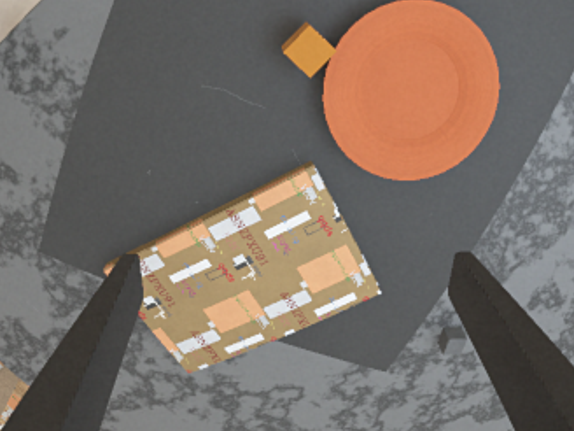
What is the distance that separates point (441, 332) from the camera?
1.629ft

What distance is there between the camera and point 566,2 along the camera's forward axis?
353 mm

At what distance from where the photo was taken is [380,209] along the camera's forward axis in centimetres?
42.7

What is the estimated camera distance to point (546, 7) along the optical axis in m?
0.355

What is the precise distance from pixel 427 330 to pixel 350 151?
218 millimetres

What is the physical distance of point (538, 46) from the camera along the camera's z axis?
1.212 feet

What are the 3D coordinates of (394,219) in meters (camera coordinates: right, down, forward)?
(0.092, 0.005, 0.433)

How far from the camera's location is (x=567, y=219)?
0.449 metres

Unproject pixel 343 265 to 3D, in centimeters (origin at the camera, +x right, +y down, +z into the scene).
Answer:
(4.9, 4.3, 43.6)

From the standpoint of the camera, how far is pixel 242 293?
0.444 m

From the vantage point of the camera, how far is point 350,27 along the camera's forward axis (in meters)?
0.357

